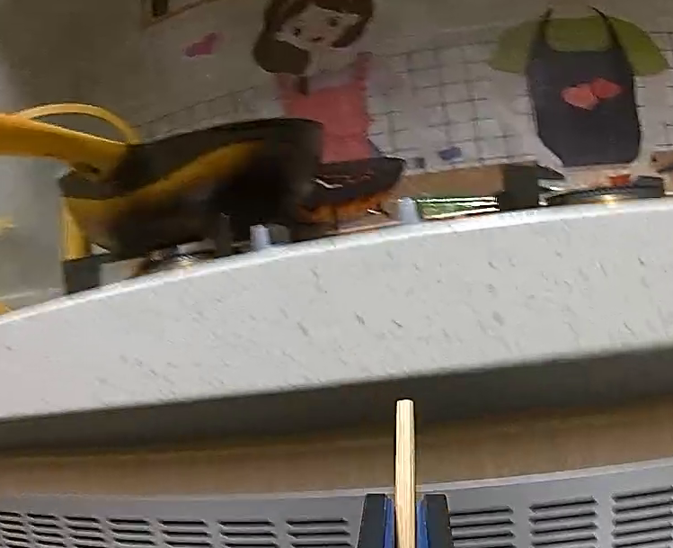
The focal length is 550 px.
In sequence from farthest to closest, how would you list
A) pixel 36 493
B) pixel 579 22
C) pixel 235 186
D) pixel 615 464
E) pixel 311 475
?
pixel 579 22
pixel 235 186
pixel 36 493
pixel 311 475
pixel 615 464

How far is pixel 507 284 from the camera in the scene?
18.9cm

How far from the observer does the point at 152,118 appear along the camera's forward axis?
0.900 metres

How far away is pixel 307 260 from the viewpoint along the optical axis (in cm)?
20.8

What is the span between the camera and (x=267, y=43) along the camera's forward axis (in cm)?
84.0

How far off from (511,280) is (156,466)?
0.637 ft

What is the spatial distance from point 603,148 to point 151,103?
72.9 cm

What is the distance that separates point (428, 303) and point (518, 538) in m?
0.114

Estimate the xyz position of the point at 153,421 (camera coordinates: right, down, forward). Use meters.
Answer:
(-0.092, 0.069, 0.255)

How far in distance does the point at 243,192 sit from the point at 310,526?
35.5cm

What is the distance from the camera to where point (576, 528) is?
20.6cm

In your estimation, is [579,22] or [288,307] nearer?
[288,307]

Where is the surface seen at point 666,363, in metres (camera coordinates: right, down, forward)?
(0.135, 0.033, 0.196)

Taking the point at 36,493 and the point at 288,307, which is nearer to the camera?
the point at 288,307

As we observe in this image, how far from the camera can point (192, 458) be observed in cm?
25.3

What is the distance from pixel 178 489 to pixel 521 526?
16.8cm

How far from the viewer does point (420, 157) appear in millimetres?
785

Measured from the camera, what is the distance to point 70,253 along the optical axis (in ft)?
2.150

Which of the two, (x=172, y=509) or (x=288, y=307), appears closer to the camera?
(x=288, y=307)

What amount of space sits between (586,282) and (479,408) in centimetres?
7.0

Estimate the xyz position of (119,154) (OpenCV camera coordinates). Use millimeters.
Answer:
(-189, -109, 453)

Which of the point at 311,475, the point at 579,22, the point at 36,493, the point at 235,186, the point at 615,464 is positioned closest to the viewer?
the point at 615,464

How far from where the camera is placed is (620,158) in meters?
0.707
